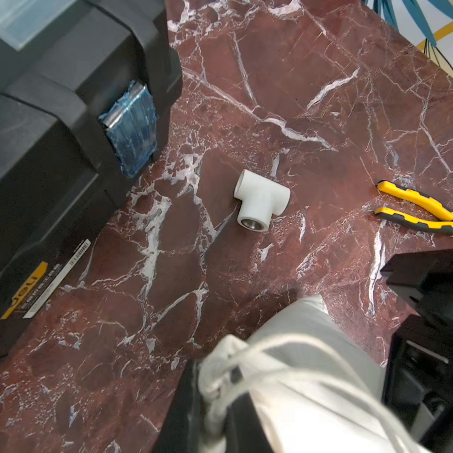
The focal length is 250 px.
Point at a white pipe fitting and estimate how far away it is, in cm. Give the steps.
Location: (261, 200)
Opposite edges: (246, 228), (268, 179)
Apparent size = √((268 − 246)² + (228 − 179)²) = 54 px
Physical size ≈ 6.1 cm
Distance from the camera = focal length × physical size ÷ apparent size = 250 × 6.1 ÷ 54 = 28.2 cm
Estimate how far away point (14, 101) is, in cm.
13.0
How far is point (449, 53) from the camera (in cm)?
47.3
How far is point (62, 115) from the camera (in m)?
0.14
